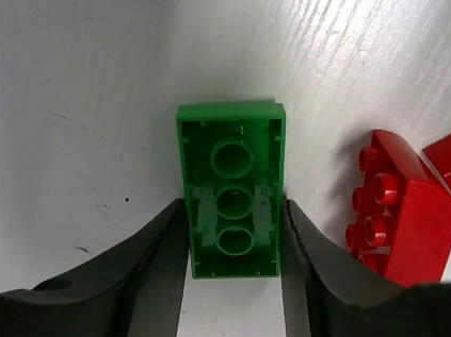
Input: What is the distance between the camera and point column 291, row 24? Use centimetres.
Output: About 11.6 centimetres from the camera.
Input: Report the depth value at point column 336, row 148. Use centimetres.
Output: 13.7 centimetres from the camera.
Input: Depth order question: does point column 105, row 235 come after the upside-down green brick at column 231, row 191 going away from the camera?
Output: Yes.
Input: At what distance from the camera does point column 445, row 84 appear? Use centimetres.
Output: 12.5 centimetres.
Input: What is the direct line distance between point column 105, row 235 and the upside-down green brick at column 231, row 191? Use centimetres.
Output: That's roughly 5.4 centimetres.
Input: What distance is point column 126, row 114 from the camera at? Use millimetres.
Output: The camera is 132 millimetres from point column 126, row 114.
